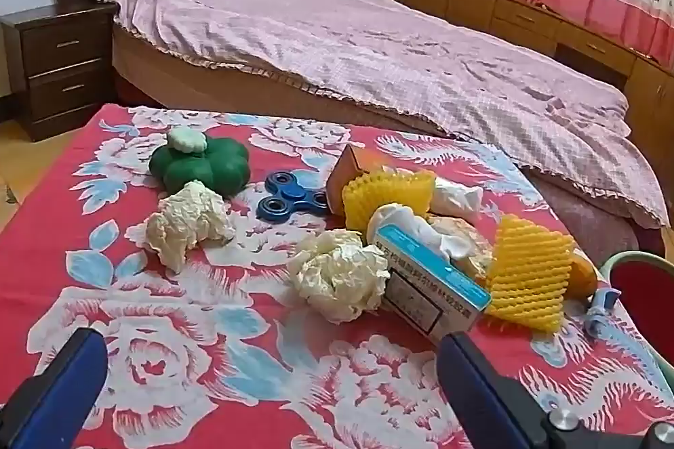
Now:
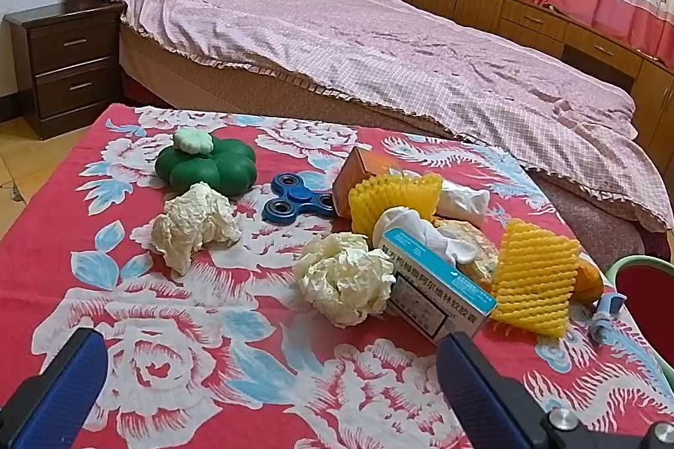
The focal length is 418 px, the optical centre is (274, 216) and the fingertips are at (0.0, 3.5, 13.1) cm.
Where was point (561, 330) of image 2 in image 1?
[556, 324]
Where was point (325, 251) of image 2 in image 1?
[319, 248]
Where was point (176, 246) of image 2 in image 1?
[171, 244]
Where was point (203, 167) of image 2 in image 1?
[196, 166]
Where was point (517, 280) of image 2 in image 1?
[510, 276]
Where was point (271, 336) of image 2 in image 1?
[266, 333]
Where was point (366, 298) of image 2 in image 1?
[360, 294]
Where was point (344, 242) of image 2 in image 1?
[338, 239]
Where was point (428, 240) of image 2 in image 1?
[422, 236]
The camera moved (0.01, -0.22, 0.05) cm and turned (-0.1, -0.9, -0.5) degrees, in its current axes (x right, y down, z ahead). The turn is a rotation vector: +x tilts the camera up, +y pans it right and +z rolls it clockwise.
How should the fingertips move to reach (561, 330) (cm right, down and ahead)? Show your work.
In image 1: (556, 324)
Lens distortion: too large to triangulate
Estimated depth ~ 25.6 cm
Right of the camera ~ 22.0 cm
Down from the camera ~ 8.7 cm
From the fingertips = (right, down, depth) - fingertips = (22.0, 8.7, 25.6) - (0.0, 3.5, 13.1) = (22.0, 5.2, 12.5) cm
Would the fingertips close on that exact spot? no
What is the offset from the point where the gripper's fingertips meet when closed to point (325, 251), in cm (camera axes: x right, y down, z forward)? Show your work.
In image 1: (319, 248)
Lens distortion: small
With the camera's turn undone = (319, 248) rotated by (0.1, 0.9, 0.5) degrees = (325, 248)
Parallax in y = 248 - 251 = -3 px, too small to triangulate
Estimated depth ~ 28.0 cm
Right of the camera = (x - centre x) * depth / focal length = (325 - 274) * 28.0 / 418 = 3.4 cm
Down from the camera = (y - centre y) * depth / focal length = (251 - 216) * 28.0 / 418 = 2.3 cm
From the fingertips = (right, down, depth) - fingertips = (3.4, 2.3, 28.0) - (0.0, 3.5, 13.1) = (3.4, -1.2, 14.9) cm
Would the fingertips close on that exact spot? no
